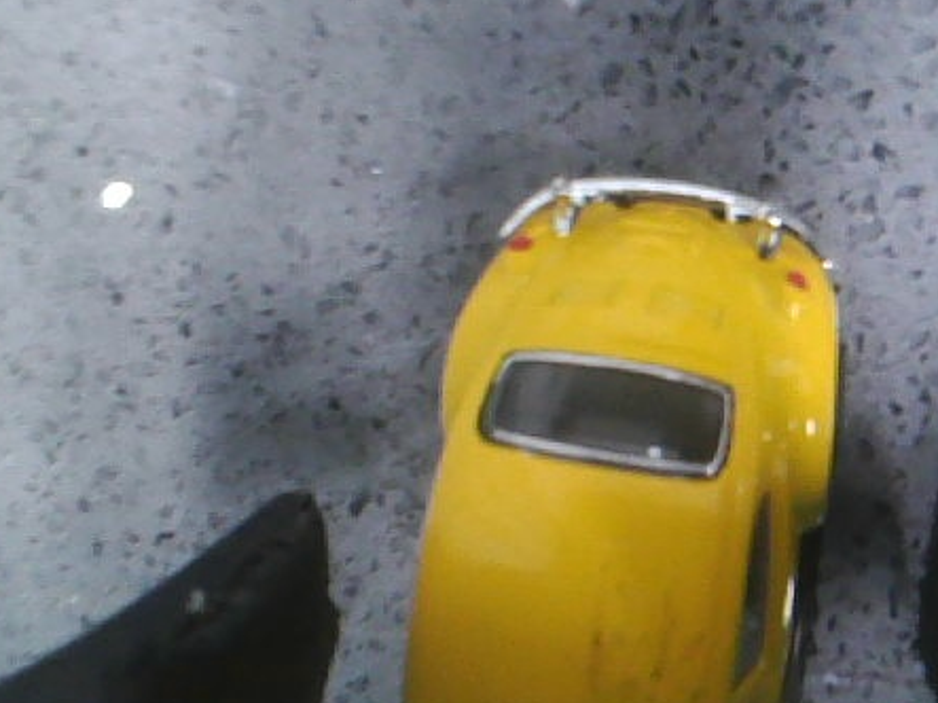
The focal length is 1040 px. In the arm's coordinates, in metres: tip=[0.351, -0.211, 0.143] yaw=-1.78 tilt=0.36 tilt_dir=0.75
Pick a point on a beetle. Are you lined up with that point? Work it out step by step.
Beetle: at (617, 572)
Spot straight below the gripper: (614, 614)
Error right in the picture ≈ 0.005 m
Error up in the picture ≈ 0.014 m
Picture right, in the arm's axes = (cos(yaw), sin(yaw)) = (cos(-1.78), sin(-1.78)) = (-0.208, -0.978)
Picture up, in the arm's axes = (-sin(yaw), cos(yaw)) = (0.978, -0.208)
Move = error right × picture right + error up × picture up = 0.005 × (-0.208, -0.978) + 0.014 × (0.978, -0.208) = (0.013, -0.008) m
Target = tip + move = (0.351, -0.211) + (0.013, -0.008) = (0.364, -0.219) m
Distance to move = √(0.013² + (-0.008)²) = 0.015 m
Lined up (within 0.02 m)? 0.015 < 0.02, so yes
